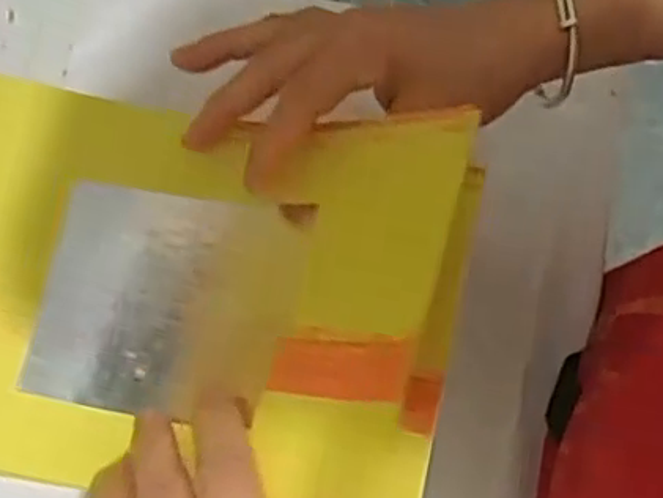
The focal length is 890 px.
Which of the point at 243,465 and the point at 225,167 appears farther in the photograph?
the point at 225,167

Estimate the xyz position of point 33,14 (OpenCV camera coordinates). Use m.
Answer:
(-0.169, -0.132, 0.507)

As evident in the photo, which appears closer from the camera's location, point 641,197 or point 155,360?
point 155,360

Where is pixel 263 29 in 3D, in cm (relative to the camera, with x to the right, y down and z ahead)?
(-2.8, -9.0, 36.7)

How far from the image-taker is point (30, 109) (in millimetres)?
371

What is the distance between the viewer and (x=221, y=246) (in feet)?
1.161

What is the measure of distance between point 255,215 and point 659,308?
0.166 meters

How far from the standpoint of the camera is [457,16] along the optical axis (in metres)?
0.355

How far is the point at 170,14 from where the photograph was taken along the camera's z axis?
0.463m

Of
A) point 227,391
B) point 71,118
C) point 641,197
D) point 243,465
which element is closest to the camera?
point 243,465

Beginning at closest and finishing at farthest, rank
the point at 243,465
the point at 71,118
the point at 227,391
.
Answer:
the point at 243,465 < the point at 227,391 < the point at 71,118

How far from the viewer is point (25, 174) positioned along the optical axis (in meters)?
0.367

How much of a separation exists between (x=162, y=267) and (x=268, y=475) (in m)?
0.103

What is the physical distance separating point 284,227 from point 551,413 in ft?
0.523

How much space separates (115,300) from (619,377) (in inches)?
7.87

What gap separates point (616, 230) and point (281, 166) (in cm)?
119.5

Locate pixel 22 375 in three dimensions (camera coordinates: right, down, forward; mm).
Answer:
(-120, 49, 348)

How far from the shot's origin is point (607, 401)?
344 millimetres

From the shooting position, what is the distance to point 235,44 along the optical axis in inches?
14.38

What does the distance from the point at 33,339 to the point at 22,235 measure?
43 millimetres

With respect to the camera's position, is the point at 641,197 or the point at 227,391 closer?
the point at 227,391

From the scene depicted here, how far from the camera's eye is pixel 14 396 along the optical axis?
13.65 inches

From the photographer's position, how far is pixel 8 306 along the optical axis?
355mm
